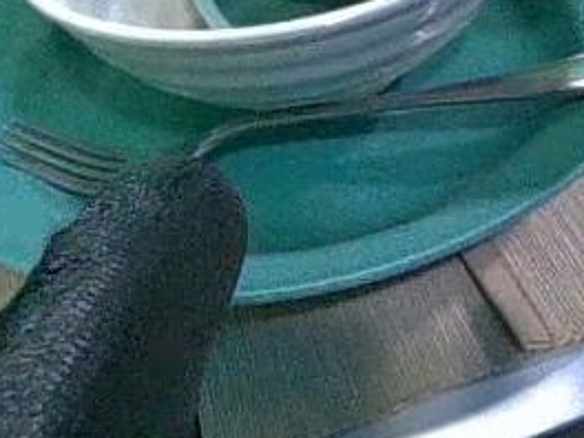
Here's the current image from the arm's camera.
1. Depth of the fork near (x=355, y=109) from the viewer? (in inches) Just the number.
9.7
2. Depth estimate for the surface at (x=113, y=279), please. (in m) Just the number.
0.075
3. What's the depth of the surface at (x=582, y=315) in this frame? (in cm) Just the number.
22.3
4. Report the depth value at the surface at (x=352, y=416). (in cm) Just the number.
21.7
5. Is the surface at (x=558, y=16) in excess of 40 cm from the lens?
No.
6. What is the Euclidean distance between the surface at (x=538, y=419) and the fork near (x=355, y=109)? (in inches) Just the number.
3.7
